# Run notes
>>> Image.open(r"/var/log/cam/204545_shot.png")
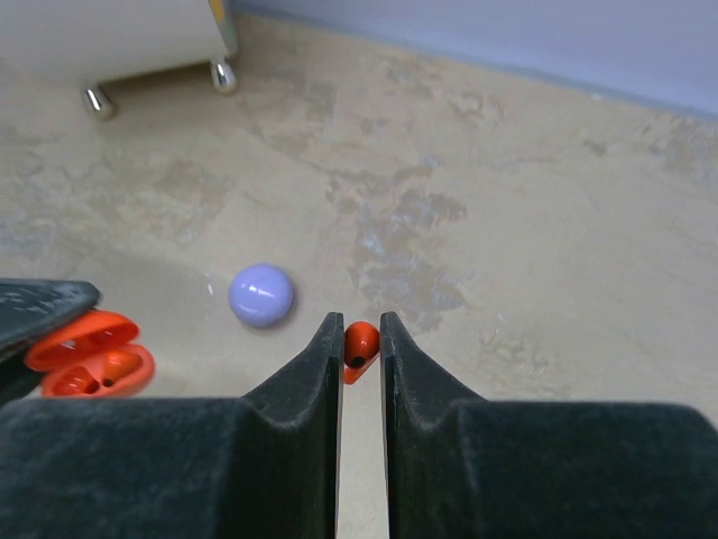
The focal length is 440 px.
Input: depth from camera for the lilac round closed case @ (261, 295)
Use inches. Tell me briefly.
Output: I'd say 13.2 inches.
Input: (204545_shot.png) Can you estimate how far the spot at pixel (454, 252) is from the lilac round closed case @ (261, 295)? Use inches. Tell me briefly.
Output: Just about 6.4 inches.
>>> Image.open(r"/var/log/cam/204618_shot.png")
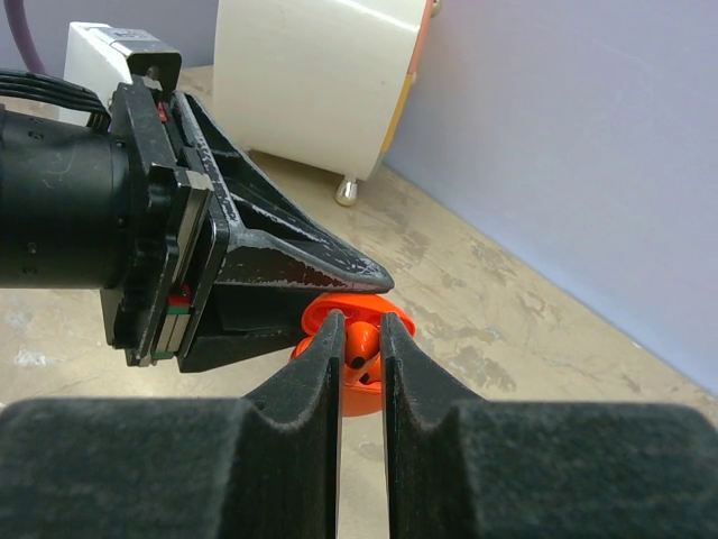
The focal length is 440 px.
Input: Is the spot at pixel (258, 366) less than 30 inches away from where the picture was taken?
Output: yes
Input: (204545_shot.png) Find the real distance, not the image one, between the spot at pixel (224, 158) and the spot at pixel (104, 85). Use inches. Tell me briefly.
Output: Approximately 6.7 inches.
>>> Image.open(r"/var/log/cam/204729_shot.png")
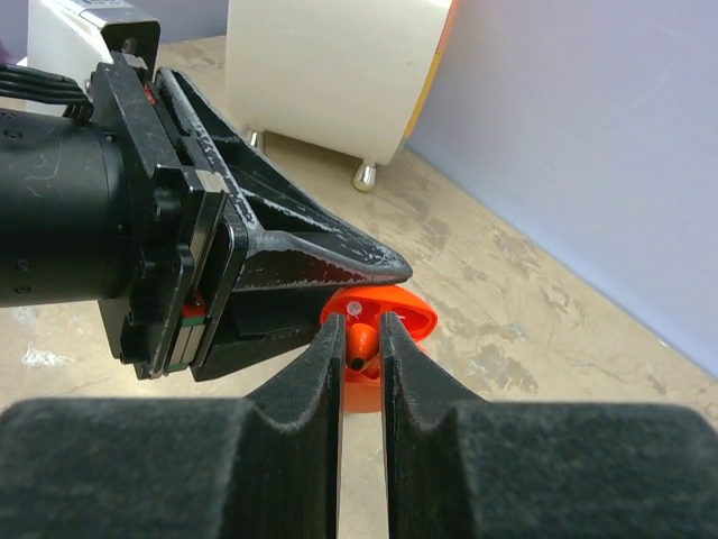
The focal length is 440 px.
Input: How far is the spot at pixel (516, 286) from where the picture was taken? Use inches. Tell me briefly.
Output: 18.6 inches from the camera.
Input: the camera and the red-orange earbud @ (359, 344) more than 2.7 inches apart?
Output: yes
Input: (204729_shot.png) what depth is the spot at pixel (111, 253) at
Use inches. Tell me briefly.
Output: That's 4.9 inches.
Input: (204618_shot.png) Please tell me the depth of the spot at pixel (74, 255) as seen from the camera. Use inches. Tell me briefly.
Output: It's about 5.3 inches away.
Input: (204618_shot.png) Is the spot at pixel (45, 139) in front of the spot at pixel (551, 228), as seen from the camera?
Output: yes
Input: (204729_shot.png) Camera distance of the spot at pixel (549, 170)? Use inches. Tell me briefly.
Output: Approximately 20.1 inches.
